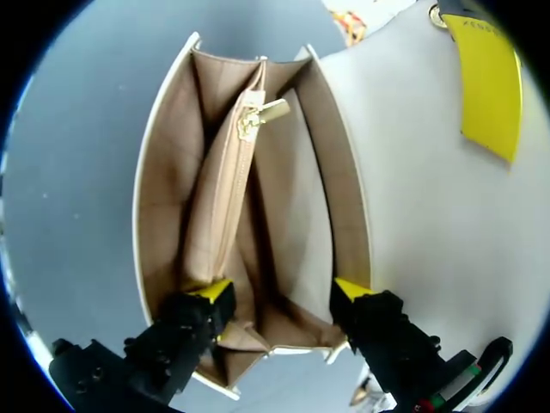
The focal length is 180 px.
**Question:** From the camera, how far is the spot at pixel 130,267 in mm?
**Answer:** About 117 millimeters

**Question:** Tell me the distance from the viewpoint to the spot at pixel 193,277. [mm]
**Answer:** About 96 millimeters

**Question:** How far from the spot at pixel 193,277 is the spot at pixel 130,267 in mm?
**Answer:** About 88 millimeters

